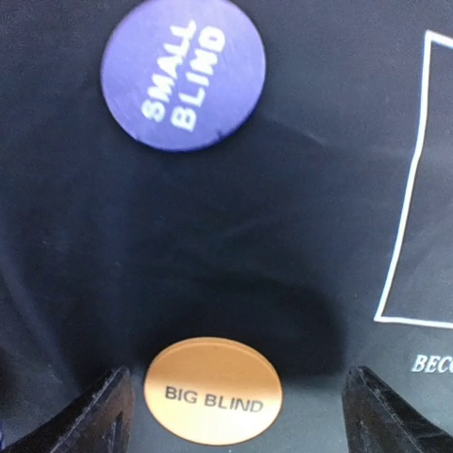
L/R offset to the purple disc near (184, 63) from the tips? Tell me briefly.
1.5 cm to the left or so.
Along the gripper's forward direction, how far do the fingertips have left to the purple disc near (184, 63)? Tell me briefly.
3.0 cm more.
